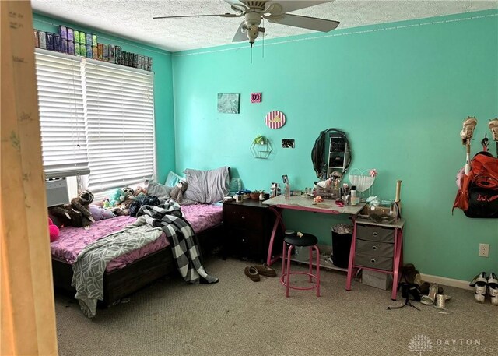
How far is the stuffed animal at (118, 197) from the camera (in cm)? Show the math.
Opposite edges: (117, 188), (117, 205)
Real span ≈ 19.7 cm
Span in pixels = 205 - 188 = 17 px
Focal length ≈ 340 px
Depth = focal length * real span / span in pixels = 340 * 19.7 / 17 = 394.0 cm
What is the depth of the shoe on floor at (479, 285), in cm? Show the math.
Opposite edges: (482, 272), (482, 302)
Real span ≈ 26.1 cm
Span in pixels = 302 - 272 = 30 px
Depth = focal length * real span / span in pixels = 340 * 26.1 / 30 = 295.8 cm
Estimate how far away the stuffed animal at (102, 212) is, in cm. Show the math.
Opposite edges: (89, 212), (113, 212)
Real span ≈ 25.2 cm
Span in pixels = 113 - 89 = 24 px
Depth = focal length * real span / span in pixels = 340 * 25.2 / 24 = 357.0 cm
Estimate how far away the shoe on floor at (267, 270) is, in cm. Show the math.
Opposite edges: (255, 267), (276, 271)
Real span ≈ 21.0 cm
Span in pixels = sqrt((276 - 255)^2 + (271 - 267)^2) = 21 px
Depth = focal length * real span / span in pixels = 340 * 21.0 / 21 = 340.0 cm
